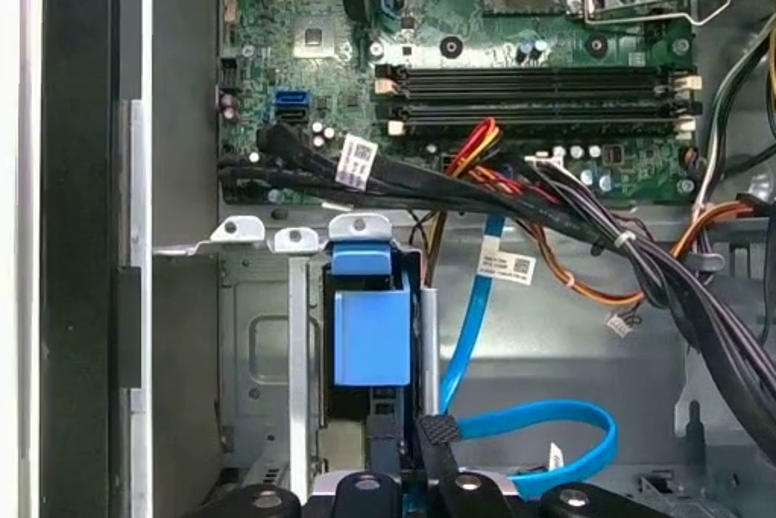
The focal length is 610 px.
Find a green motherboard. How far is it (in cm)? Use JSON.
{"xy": [494, 6], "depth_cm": 31.1}
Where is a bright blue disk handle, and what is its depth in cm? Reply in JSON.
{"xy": [368, 334], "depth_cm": 16.8}
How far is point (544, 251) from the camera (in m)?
0.286
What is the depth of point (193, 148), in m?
0.243
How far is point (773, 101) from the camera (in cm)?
28.9
